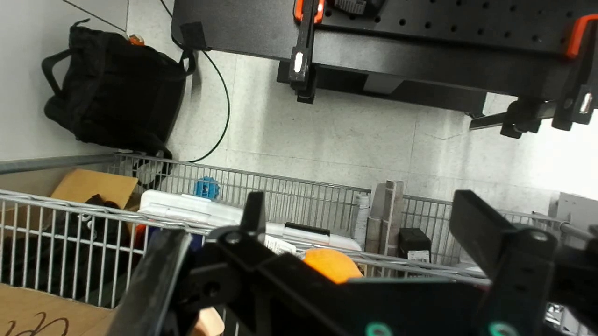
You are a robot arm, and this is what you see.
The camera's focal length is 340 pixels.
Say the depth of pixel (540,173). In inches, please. ~41.4 in
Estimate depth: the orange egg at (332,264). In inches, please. ~14.6 in
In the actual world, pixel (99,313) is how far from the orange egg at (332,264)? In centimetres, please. ~33.1 cm
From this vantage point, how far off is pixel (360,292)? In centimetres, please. ~8.5 cm
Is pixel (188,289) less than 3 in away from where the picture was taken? no
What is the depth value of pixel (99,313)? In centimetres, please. ~46.2 cm
